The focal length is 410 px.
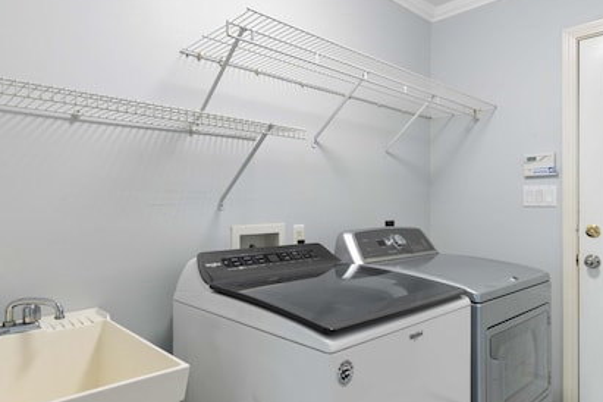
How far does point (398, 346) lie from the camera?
1.18m

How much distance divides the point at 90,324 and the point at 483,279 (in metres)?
1.43

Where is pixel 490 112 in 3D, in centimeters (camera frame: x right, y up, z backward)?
(121, 57, -273)

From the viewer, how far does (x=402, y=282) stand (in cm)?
152

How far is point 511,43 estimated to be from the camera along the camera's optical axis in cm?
266

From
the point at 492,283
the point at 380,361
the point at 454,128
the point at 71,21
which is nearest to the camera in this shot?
the point at 380,361

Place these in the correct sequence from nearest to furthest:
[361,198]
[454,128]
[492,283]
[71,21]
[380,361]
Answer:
[380,361]
[71,21]
[492,283]
[361,198]
[454,128]

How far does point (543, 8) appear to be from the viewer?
254 centimetres

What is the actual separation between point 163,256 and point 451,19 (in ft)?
8.35

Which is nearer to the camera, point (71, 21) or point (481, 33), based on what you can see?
point (71, 21)

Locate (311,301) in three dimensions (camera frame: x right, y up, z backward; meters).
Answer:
(0.03, -0.29, -1.20)

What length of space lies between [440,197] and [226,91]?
1807 millimetres

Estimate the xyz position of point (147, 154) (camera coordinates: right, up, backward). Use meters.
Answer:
(-0.58, 0.17, -1.53)

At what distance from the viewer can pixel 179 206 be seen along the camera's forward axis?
1.61 m

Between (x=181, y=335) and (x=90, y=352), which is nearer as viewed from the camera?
(x=90, y=352)

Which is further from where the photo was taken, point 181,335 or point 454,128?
point 454,128

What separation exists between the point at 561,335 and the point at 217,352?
2.11 m

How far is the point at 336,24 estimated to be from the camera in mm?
2296

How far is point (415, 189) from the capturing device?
113 inches

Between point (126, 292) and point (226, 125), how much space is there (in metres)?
0.75

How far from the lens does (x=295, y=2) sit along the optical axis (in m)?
2.08

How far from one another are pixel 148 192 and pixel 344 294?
31.9 inches

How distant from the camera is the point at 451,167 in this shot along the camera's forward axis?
2.90 metres
